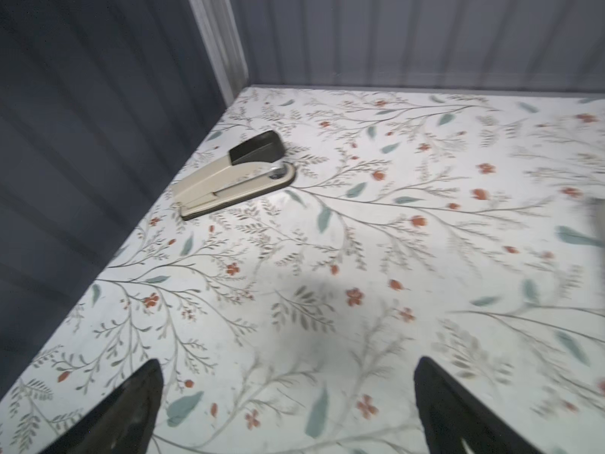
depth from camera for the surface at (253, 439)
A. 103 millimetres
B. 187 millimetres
B.
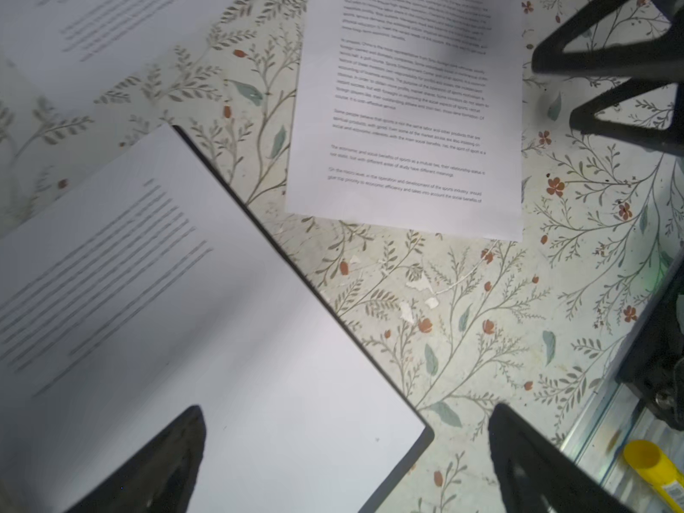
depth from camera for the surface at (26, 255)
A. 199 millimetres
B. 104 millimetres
A.
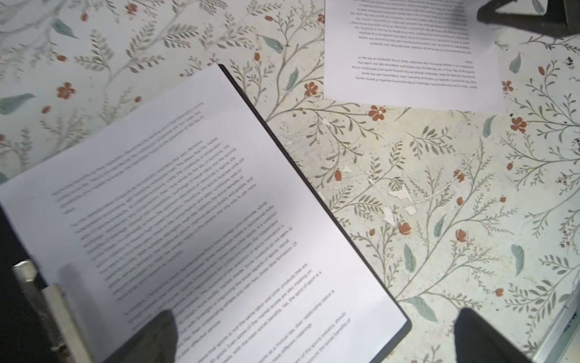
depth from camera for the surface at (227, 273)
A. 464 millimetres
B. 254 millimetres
B.
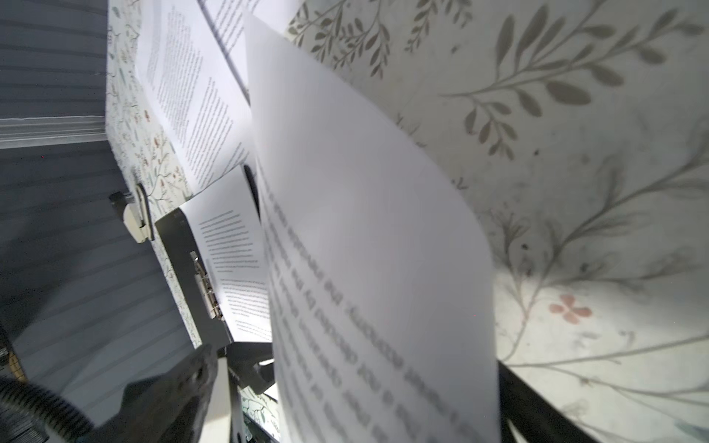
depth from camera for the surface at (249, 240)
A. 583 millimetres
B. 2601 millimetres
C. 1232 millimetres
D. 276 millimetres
D.
